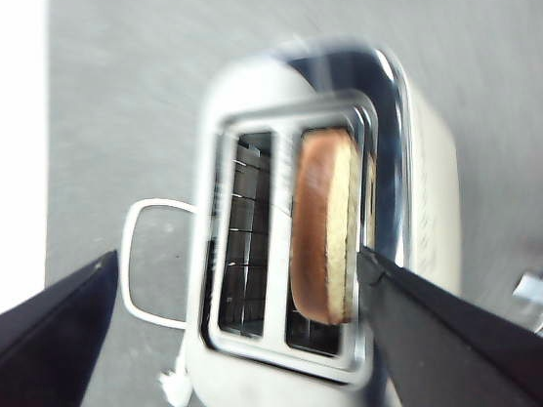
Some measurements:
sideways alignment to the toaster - 0.131 metres to the right.
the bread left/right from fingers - 0.046 metres to the right.
